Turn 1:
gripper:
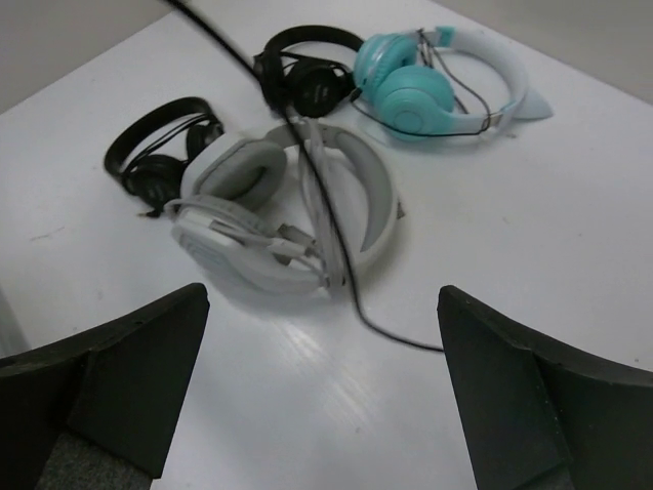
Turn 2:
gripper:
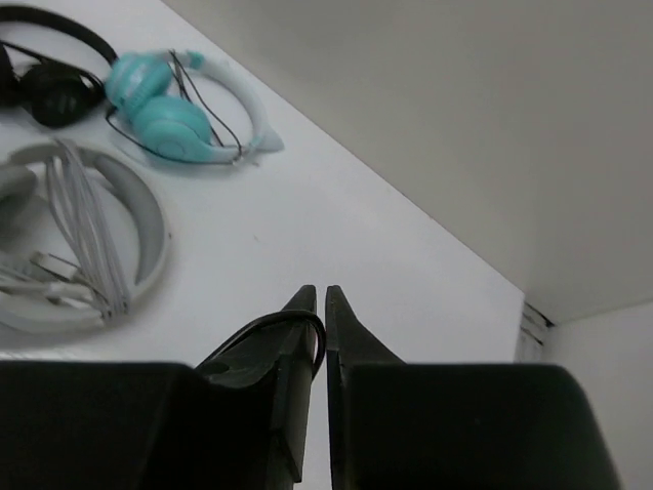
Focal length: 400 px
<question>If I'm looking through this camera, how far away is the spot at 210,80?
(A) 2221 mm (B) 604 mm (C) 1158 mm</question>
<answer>(B) 604 mm</answer>
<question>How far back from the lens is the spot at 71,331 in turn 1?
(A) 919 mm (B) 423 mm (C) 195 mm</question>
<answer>(B) 423 mm</answer>
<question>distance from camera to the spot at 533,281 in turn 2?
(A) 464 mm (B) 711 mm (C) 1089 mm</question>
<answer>(B) 711 mm</answer>
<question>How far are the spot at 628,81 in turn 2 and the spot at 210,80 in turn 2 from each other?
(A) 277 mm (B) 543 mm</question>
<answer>(B) 543 mm</answer>
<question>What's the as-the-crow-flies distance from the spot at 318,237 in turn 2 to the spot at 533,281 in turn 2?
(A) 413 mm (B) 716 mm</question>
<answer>(A) 413 mm</answer>
